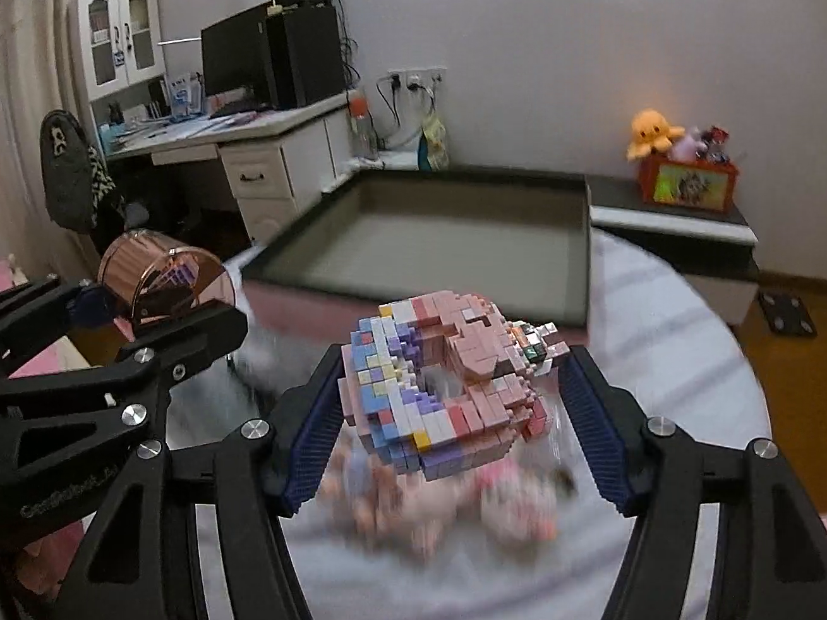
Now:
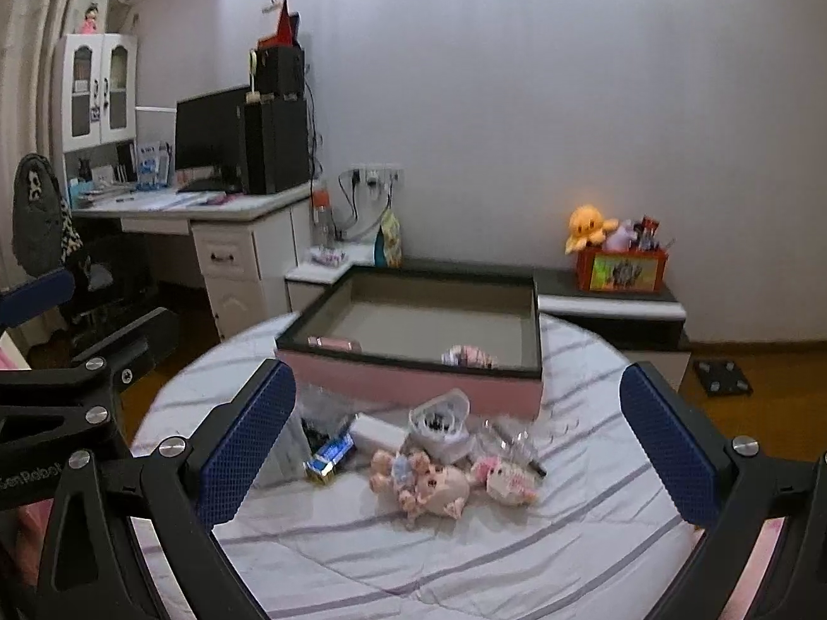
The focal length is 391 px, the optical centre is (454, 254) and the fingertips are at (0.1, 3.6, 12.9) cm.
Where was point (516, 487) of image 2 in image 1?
[522, 516]
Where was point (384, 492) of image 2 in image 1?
[338, 503]
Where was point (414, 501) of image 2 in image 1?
[373, 522]
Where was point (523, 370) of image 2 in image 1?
[562, 313]
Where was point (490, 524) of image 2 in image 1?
[481, 561]
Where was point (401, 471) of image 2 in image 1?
[353, 476]
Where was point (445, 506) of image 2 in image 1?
[413, 532]
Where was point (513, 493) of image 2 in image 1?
[516, 525]
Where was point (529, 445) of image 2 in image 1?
[559, 438]
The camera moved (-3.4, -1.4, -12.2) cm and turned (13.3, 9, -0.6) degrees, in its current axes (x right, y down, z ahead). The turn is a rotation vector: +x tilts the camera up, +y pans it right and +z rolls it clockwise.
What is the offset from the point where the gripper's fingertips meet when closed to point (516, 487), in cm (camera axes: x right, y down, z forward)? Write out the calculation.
Match in image 1: (522, 516)
Lens distortion: large, but it mostly cancels out here
With the camera's turn undone = (522, 516) rotated by (-13.3, -9, 0.6) degrees = (464, 669)
Disparity in y = 669 - 487 = 182 px
Pixels from centre = 669 - 254 = 415 px
Depth = (focal length · move down - pixels from centre · move ahead) / disparity = (391 · (-1.4) - 415 · (-12.2)) / 182 = (-547.4 - (-5063)) / 182 = 4515.6 / 182 = 24.8 cm
Right of the camera ≈ 4.5 cm
Down from the camera ≈ 17.1 cm
From the fingertips = (right, down, depth) - fingertips = (4.5, 17.1, 24.8) - (0.1, 3.6, 12.9) = (4.4, 13.5, 11.9) cm
Would the fingertips close on that exact spot? no
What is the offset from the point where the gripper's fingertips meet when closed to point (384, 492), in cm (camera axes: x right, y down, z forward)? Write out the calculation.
Match in image 1: (338, 503)
Lens distortion: large, but it mostly cancels out here
With the camera's turn undone = (338, 503) rotated by (-13.3, -9, 0.6) degrees = (228, 681)
Disparity in y = 681 - 492 = 189 px
Pixels from centre = 681 - 254 = 427 px
Depth = (focal length · move down - pixels from centre · move ahead) / disparity = (391 · (-1.4) - 427 · (-12.2)) / 189 = (-547.4 - (-5209.4)) / 189 = 4662 / 189 = 24.7 cm
Right of the camera ≈ -5.2 cm
Down from the camera ≈ 17.6 cm
From the fingertips = (right, down, depth) - fingertips = (-5.2, 17.6, 24.7) - (0.1, 3.6, 12.9) = (-5.3, 14.0, 11.8) cm
Would the fingertips close on that exact spot? no
